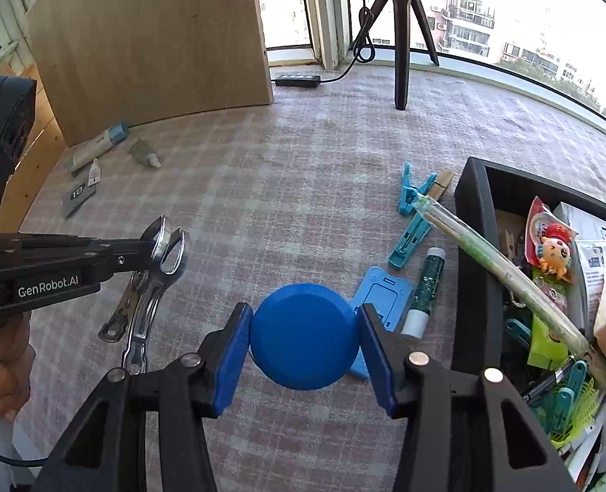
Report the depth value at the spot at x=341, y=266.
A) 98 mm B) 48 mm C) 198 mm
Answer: C
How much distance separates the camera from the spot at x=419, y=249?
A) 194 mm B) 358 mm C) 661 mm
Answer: A
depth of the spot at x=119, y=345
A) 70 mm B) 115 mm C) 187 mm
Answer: C
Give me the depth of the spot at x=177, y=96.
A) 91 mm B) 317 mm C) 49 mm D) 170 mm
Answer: B
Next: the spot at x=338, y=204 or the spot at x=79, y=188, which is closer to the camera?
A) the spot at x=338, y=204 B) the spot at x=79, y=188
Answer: A
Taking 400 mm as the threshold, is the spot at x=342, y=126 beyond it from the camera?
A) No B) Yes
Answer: A
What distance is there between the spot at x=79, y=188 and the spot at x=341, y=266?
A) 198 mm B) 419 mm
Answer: B
